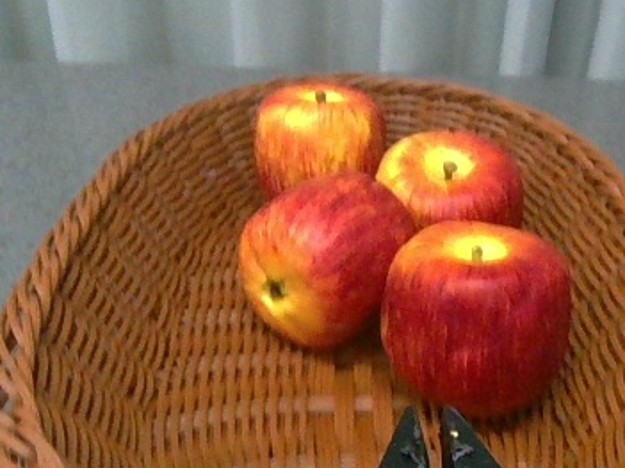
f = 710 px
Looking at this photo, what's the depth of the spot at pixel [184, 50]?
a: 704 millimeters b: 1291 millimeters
a

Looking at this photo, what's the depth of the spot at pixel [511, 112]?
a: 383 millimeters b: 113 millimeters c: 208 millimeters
a

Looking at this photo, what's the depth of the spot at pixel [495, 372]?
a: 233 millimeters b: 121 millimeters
a

